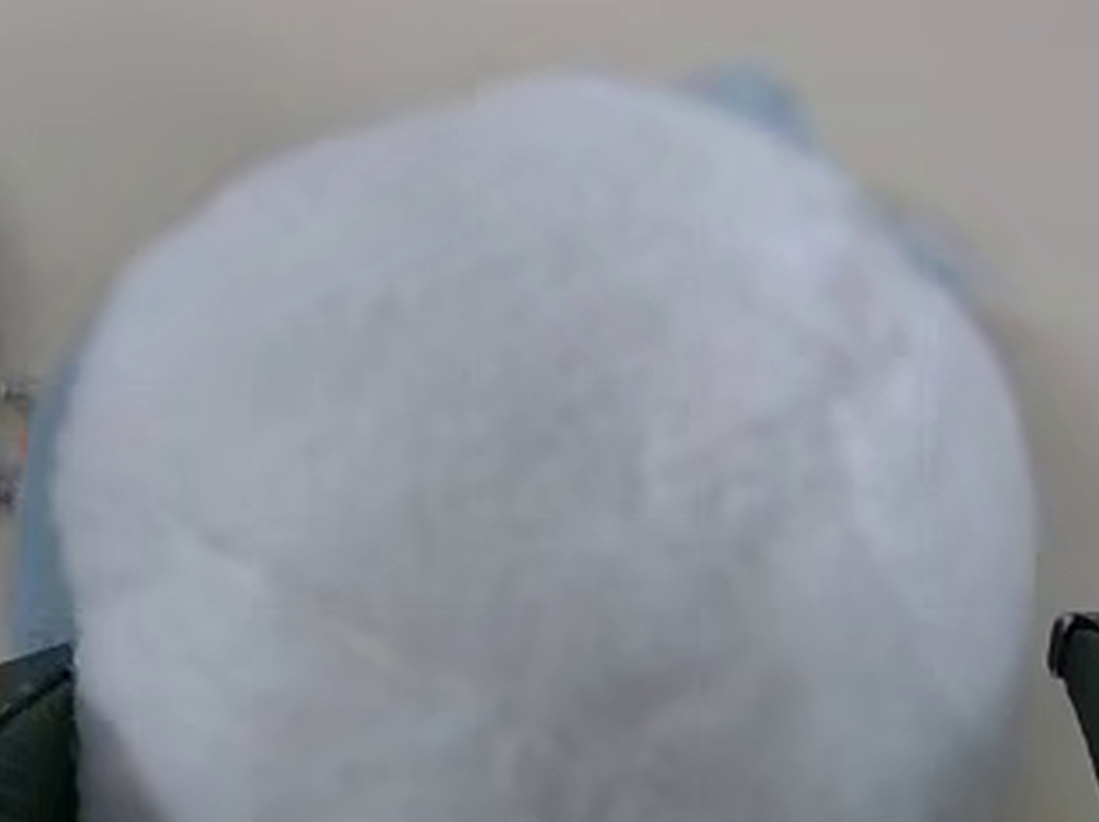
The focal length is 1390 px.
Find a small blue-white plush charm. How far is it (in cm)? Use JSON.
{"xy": [533, 508], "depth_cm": 8.8}
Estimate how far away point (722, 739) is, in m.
0.082
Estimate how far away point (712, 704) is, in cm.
8.2
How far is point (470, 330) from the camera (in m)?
0.091
